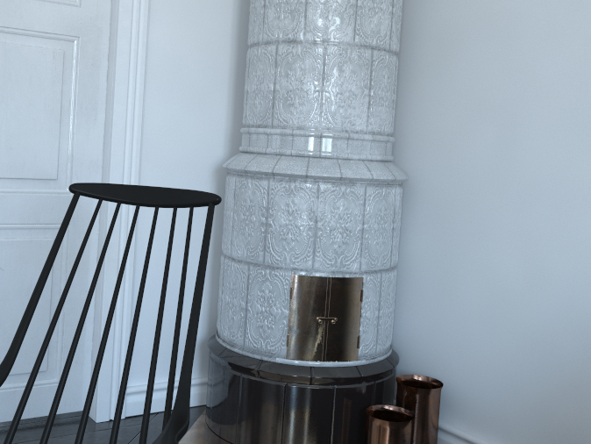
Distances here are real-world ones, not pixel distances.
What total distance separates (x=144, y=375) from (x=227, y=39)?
1.43 metres

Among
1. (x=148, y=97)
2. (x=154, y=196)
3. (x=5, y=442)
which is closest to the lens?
(x=5, y=442)

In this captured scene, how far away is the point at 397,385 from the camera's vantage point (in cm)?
295

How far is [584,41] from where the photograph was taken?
8.27ft

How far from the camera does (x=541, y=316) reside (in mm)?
2671

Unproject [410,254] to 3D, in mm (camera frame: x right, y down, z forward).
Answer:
(461, 130, 3153)

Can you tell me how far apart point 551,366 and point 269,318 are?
967mm

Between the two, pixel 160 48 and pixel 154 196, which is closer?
pixel 154 196

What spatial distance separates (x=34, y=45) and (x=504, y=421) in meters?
2.17

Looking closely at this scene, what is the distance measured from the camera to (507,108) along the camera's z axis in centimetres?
277

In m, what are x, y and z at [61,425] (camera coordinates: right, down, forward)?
(-0.90, 0.78, 2.97)

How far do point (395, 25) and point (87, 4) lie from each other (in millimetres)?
1184

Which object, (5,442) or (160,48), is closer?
(5,442)

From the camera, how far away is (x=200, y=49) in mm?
3129

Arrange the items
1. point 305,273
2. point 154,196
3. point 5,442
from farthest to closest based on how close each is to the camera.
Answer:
1. point 305,273
2. point 154,196
3. point 5,442

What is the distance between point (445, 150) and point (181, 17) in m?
1.18

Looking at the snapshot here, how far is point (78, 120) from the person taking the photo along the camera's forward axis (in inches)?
115

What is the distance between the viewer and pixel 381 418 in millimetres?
2905

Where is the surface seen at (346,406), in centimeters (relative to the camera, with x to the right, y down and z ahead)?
(18, 67, 286)

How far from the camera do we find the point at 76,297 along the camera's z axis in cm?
300

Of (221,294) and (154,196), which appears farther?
(221,294)

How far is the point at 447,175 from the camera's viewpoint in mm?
2992

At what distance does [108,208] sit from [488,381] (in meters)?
1.54
